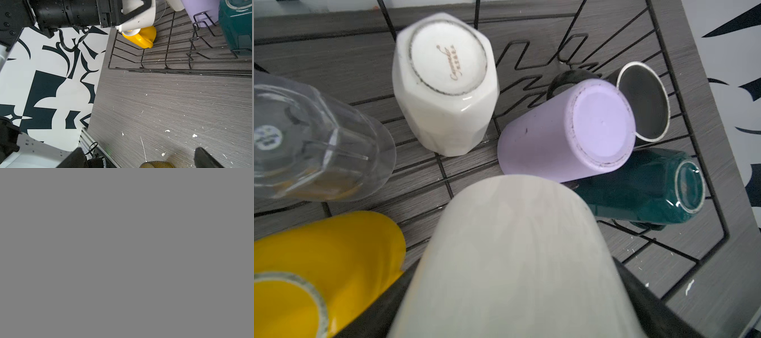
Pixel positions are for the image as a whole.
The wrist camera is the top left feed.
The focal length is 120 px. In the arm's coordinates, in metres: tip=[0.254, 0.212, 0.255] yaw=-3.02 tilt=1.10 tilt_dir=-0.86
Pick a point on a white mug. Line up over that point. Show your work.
White mug: pixel (148, 18)
Where the gripper would land: (229, 142)
Error right in the picture ≈ -0.056 m
Error up in the picture ≈ 0.220 m
Picture right, in the arm's axes = (cos(yaw), sin(yaw)) = (cos(-3.02), sin(-3.02)) = (-0.993, -0.121)
Picture up, in the arm's axes = (-sin(yaw), cos(yaw)) = (0.121, -0.993)
Move = error right × picture right + error up × picture up = -0.056 × (-0.993, -0.121) + 0.220 × (0.121, -0.993) = (0.082, -0.212) m
Goal = tip + move = (0.254, 0.212) + (0.082, -0.212) = (0.336, 0.000) m
Length of the move = √(0.082² + (-0.212)²) = 0.227 m
Lined up to begin with (within 0.02 m)? 0.227 ≥ 0.02, so no
